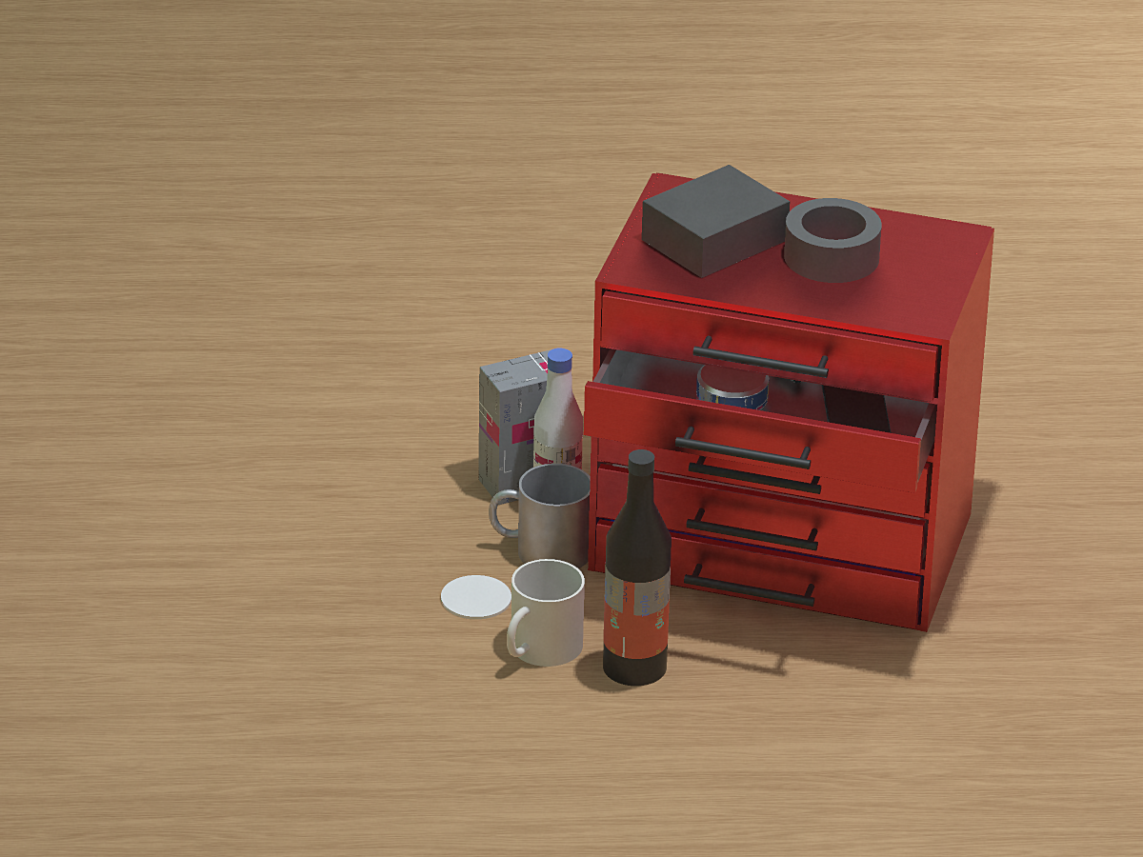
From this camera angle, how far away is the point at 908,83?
6.531 meters

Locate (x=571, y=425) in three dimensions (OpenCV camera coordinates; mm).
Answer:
(1, -4, 5531)

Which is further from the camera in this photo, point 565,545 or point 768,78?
point 768,78

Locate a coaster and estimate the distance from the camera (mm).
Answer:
(475, 597), 5470 mm

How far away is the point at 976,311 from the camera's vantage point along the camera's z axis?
5.381 m

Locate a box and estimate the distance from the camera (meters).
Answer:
[714, 220], 5.305 meters

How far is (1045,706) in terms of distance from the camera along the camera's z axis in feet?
17.450

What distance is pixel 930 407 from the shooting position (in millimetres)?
5276

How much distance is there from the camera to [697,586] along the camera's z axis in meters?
5.478

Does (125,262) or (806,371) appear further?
(125,262)

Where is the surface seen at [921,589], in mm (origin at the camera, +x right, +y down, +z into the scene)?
(419, 193, 5432)

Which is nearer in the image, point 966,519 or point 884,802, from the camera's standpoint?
point 884,802

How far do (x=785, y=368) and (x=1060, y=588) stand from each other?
0.521 meters

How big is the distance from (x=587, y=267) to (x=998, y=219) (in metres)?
0.582

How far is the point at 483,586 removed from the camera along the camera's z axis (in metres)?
5.489

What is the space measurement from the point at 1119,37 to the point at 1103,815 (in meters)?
1.823

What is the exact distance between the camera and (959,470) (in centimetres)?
547.2

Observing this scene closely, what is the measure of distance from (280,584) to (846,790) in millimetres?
769

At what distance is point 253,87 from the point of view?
648.8 cm
